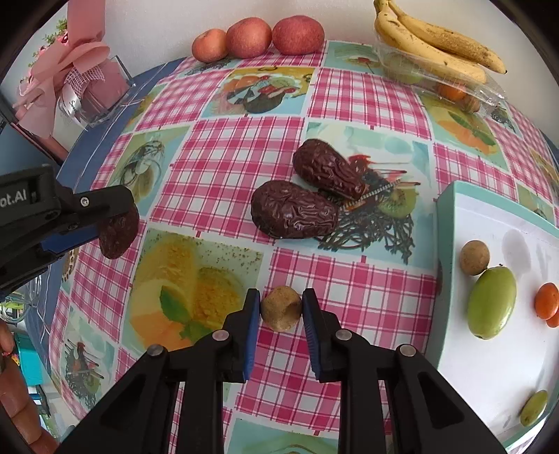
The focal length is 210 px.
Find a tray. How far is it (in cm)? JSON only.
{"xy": [445, 224], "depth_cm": 11.2}
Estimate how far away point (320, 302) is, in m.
0.13
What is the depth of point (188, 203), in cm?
16.9
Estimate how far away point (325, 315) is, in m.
0.09
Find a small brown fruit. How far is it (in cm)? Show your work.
Pixel: (281, 308)
Edges: (281, 285), (281, 332)
Span in pixels = 332 - 285 = 47 px
Physical span ≈ 2.7 cm
Depth = focal length · physical span / span in pixels = 210 · 2.7 / 47 = 12.1 cm
